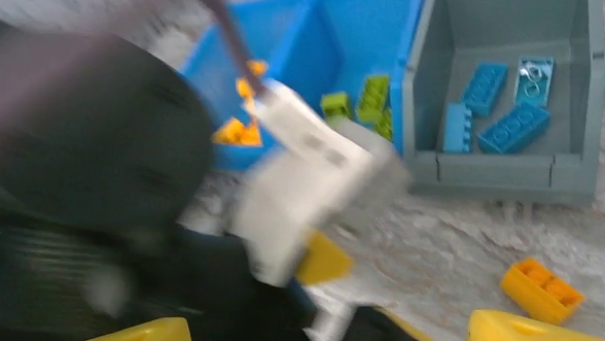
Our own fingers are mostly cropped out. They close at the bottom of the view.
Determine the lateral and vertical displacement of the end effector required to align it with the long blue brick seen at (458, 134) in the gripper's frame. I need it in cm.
It's 13.5 cm right and 5.7 cm down.
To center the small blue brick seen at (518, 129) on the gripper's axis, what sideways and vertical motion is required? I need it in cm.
You'd move 19.1 cm right and 5.0 cm down.
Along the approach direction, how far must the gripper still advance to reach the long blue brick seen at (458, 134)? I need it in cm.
31.3 cm from the fingertips.
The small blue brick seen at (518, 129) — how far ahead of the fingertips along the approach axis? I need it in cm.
Close to 30.6 cm.
